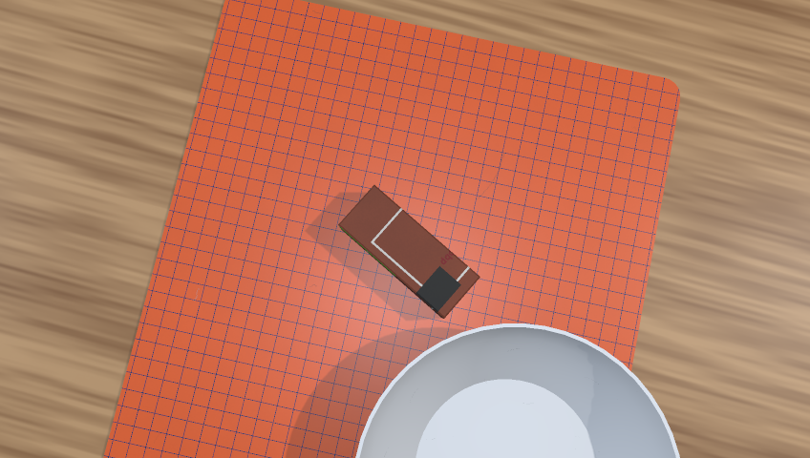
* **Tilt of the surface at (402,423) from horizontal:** 51 deg
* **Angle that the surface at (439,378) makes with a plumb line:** 39 deg
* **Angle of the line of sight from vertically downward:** 7 deg
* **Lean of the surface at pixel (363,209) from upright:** 90 deg
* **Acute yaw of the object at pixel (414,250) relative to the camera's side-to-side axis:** 41 deg
